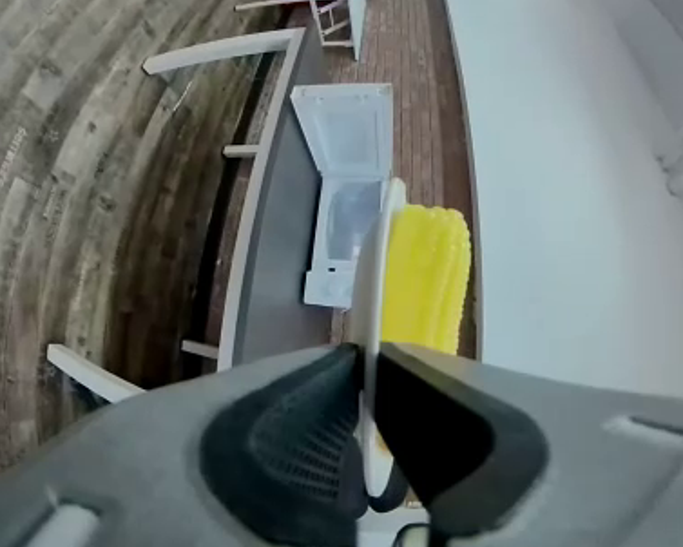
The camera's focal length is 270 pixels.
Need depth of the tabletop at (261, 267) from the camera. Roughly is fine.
Roughly 0.6 metres
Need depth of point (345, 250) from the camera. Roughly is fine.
Roughly 0.9 metres
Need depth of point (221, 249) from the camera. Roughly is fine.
Roughly 1.4 metres
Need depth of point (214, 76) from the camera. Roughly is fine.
Roughly 1.2 metres
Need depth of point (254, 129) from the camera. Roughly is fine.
Roughly 1.5 metres
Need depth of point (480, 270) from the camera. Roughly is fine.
Roughly 1.1 metres
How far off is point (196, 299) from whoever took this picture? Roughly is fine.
Roughly 1.4 metres
